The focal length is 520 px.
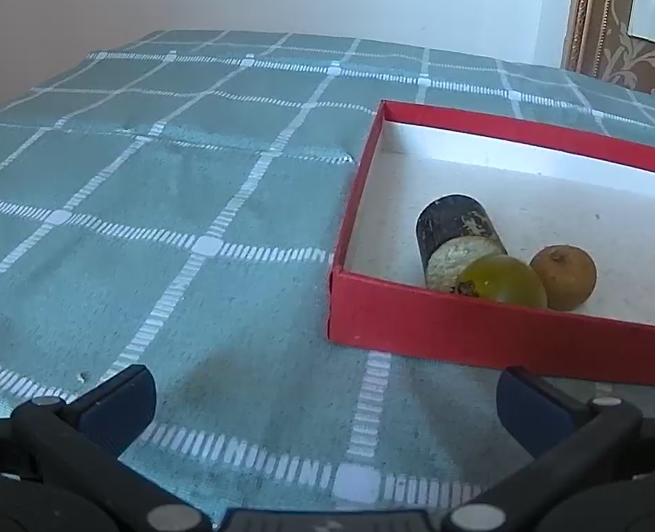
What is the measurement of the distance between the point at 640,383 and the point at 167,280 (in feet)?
0.66

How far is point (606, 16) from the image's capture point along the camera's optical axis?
0.72 meters

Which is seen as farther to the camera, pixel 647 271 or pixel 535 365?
pixel 647 271

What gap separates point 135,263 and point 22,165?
0.497 ft

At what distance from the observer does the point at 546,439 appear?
106 mm

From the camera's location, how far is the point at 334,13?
786mm

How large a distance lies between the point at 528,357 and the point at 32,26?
924 millimetres

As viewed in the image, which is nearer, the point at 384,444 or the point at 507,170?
the point at 384,444

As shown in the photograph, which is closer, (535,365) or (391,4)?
(535,365)

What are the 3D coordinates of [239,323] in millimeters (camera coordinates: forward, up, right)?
(200, -23, -34)

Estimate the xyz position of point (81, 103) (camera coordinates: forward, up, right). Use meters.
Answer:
(0.394, 0.137, -0.212)

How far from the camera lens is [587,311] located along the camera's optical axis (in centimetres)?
21.1

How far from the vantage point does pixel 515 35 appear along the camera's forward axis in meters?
0.82

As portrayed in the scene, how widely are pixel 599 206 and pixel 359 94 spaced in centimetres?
23.2

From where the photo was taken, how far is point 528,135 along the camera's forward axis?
31.3cm

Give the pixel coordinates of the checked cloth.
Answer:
[62, 221]

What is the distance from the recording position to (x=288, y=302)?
0.21 metres

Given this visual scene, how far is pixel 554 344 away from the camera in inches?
6.65
